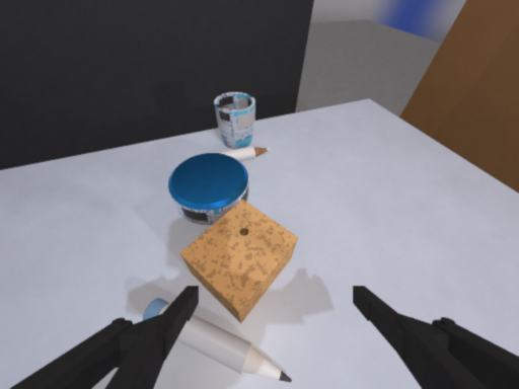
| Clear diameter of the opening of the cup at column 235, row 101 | 46mm |
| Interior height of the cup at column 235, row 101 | 58mm |
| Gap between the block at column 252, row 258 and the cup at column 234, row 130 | 125mm |
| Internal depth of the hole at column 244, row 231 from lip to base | 12mm |
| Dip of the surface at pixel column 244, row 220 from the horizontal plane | 0° |
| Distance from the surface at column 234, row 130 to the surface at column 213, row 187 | 106mm |
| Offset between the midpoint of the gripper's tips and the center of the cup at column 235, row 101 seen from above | 244mm |
